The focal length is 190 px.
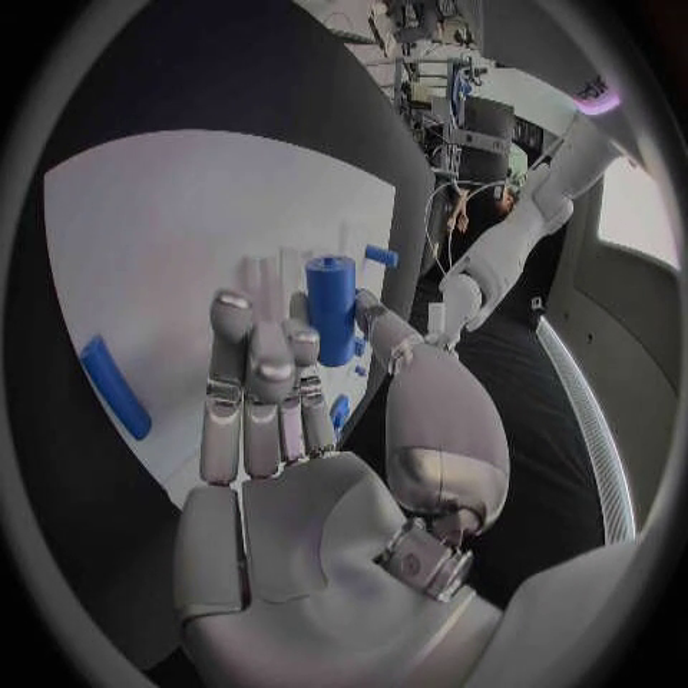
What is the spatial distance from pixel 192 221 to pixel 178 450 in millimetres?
127

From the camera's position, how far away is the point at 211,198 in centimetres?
8.4

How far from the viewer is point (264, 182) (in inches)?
4.27

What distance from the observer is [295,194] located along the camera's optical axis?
0.13 meters

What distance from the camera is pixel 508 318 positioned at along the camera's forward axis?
2.18 meters

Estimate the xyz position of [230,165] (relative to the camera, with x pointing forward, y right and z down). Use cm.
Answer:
(8.5, -6.5, -8.5)

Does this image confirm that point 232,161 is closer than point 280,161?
Yes

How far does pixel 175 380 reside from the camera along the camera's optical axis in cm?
9.6

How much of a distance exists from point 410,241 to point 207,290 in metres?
0.48

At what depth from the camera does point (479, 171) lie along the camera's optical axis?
0.81 metres

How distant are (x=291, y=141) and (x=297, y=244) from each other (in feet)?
0.22

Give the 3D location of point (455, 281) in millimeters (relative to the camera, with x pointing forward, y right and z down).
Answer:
(317, 219, -92)

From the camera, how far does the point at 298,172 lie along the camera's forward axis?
0.420 ft

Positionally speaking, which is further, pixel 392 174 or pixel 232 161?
pixel 392 174

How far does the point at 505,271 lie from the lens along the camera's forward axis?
0.28 meters

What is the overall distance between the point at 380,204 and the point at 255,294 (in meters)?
0.22

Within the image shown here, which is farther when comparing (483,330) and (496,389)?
(483,330)
